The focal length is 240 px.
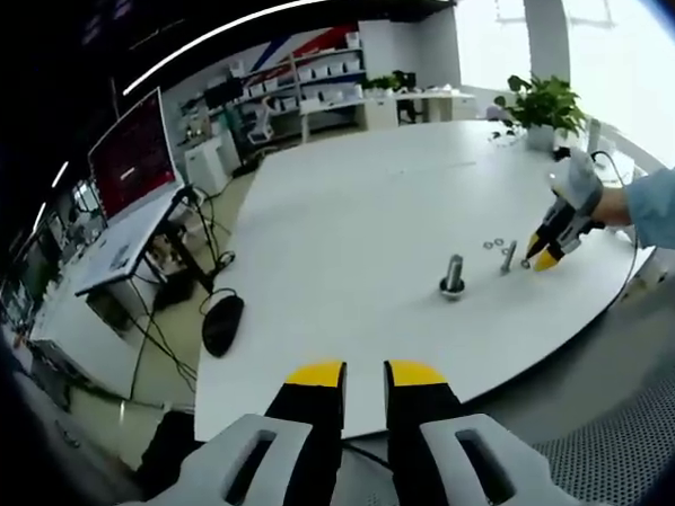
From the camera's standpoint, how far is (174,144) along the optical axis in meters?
3.563

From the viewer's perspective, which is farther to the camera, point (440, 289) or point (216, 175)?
point (216, 175)

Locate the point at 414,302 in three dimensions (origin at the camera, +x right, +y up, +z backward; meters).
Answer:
(0.108, -0.070, -0.319)

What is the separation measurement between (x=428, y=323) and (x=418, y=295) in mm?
49

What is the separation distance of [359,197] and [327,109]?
4.786 meters

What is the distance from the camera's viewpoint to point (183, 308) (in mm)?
1556

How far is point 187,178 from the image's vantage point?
2828 millimetres

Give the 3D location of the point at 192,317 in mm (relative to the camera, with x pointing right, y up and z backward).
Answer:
(-1067, -457, -1465)

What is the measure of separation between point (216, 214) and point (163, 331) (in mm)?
1575

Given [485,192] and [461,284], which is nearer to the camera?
[461,284]

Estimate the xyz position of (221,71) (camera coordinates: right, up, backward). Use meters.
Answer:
(-2.666, 3.949, -3.651)

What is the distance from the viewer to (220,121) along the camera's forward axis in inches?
121.29

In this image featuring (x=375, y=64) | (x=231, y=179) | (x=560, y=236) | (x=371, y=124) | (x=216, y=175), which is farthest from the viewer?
(x=375, y=64)

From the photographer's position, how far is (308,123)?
14.895ft

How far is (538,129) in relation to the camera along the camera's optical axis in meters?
0.618

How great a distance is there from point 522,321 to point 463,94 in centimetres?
372.4

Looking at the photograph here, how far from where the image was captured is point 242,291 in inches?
16.32

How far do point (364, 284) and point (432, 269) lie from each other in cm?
11.2

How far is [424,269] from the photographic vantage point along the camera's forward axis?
360 millimetres

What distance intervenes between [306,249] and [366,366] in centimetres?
26.2

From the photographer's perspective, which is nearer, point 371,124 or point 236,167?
point 371,124

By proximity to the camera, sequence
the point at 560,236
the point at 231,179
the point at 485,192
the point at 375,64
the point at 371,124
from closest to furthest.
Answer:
the point at 560,236, the point at 485,192, the point at 371,124, the point at 231,179, the point at 375,64

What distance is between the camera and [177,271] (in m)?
1.782
